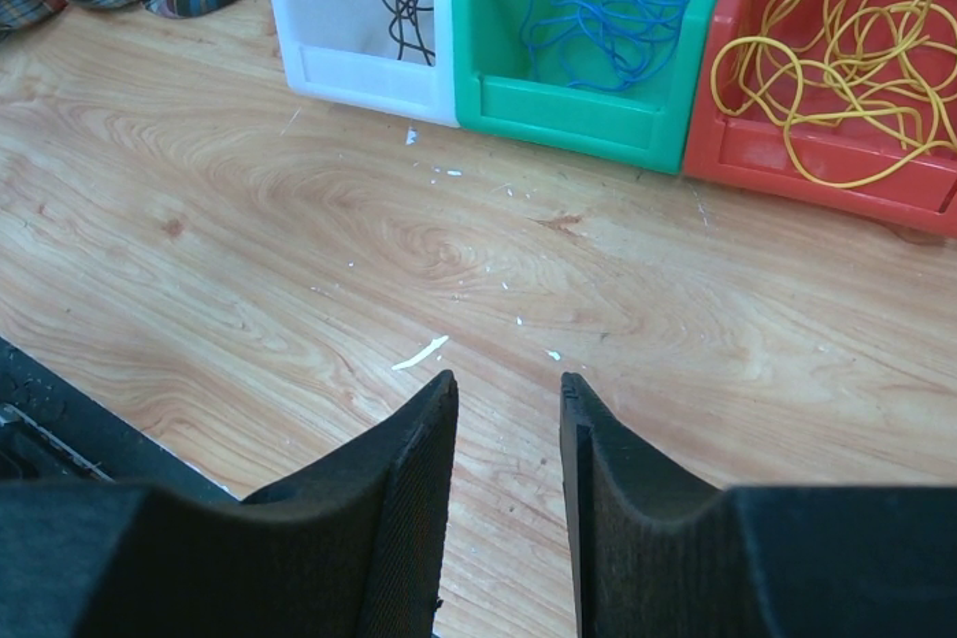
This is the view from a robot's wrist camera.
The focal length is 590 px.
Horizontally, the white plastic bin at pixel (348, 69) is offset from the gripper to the left.
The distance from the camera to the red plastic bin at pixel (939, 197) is 228 millimetres.
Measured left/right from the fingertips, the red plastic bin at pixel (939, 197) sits 164 millimetres to the right.
